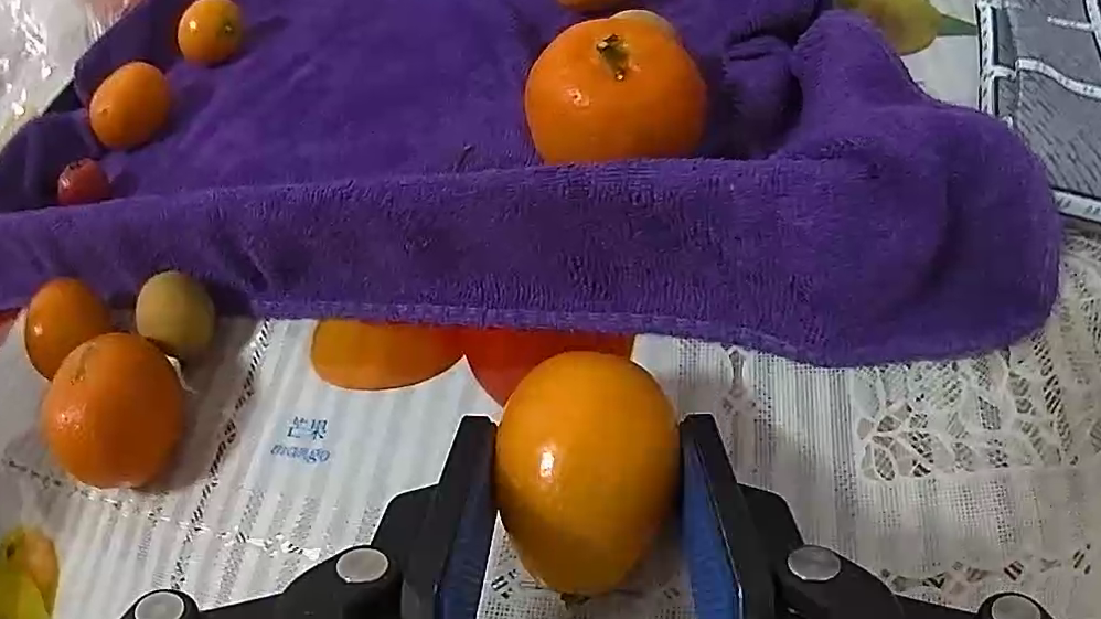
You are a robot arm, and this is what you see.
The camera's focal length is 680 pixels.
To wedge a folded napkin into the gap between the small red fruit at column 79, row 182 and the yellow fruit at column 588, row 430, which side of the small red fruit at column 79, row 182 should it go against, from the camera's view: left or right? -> right
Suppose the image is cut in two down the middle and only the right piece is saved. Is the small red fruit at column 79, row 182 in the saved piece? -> no
